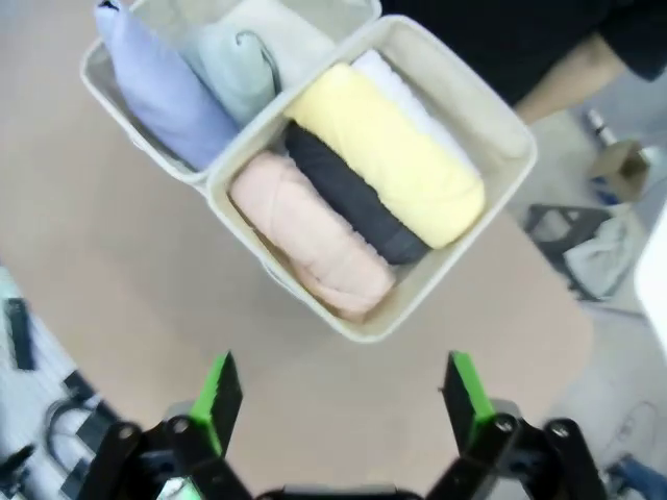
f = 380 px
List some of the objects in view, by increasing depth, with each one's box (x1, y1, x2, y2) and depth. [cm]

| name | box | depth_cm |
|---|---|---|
| blue folded cloth | [182, 23, 280, 127] | 28.7 |
| blue folded cloth | [95, 0, 238, 171] | 33.7 |
| yellow rolled cloth | [285, 64, 485, 249] | 34.6 |
| white storage box | [80, 0, 381, 191] | 38.0 |
| white storage box | [207, 16, 537, 343] | 38.6 |
| pink rolled cloth | [230, 152, 395, 320] | 39.7 |
| black rolled cloth | [286, 122, 430, 265] | 40.6 |
| cardboard box | [589, 141, 650, 205] | 127.8 |

